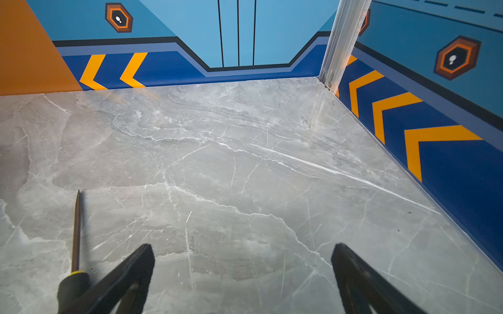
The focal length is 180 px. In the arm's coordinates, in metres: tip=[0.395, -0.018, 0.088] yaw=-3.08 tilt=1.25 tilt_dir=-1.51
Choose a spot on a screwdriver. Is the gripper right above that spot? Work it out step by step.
Screwdriver: pixel (74, 286)
Where the gripper would land: (243, 286)
Error right in the image ≈ -0.131 m
Error up in the image ≈ -0.003 m
Image right, in the arm's axes = (cos(yaw), sin(yaw)) = (cos(-3.08), sin(-3.08)) = (-0.998, -0.062)
Image up, in the arm's axes = (-sin(yaw), cos(yaw)) = (0.062, -0.998)
Move = error right * image right + error up * image up = -0.131 * (-0.998, -0.062) + (-0.003) * (0.062, -0.998) = (0.131, 0.011) m
New position = tip + move = (0.395, -0.018) + (0.131, 0.011) = (0.526, -0.007) m
Distance to move = sqrt(0.131^2 + 0.011^2) = 0.131 m
Lined up (within 0.02 m)? 0.131 >= 0.02, so no
